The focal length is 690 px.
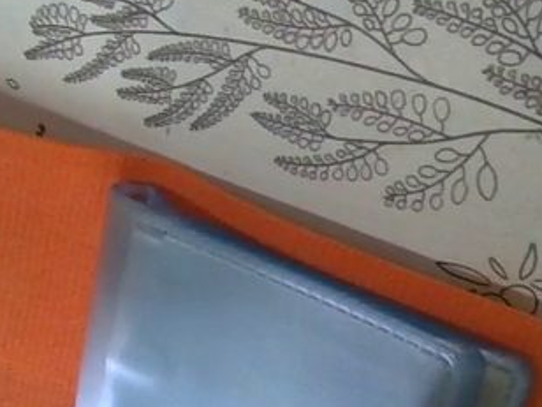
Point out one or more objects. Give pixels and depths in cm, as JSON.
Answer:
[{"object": "grey-blue inner panel", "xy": [261, 362], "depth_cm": 9.9}]

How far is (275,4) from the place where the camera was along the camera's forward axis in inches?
4.04

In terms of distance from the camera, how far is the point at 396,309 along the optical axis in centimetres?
9.3

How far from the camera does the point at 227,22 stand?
0.11m

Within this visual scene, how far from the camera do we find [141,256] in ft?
0.35

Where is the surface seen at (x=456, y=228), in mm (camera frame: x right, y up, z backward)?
(26, -3, -96)

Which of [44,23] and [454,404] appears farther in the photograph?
[44,23]

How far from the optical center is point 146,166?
114 mm

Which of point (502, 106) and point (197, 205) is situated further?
point (197, 205)

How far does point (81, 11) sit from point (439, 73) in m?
0.06

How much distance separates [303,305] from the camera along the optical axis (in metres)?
0.10

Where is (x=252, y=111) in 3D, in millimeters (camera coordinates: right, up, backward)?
(-3, 14, -108)

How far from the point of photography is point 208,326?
0.339 feet

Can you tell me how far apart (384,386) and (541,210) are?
0.103 feet

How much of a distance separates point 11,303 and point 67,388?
0.02 meters

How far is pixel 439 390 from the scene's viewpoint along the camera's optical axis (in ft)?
0.29
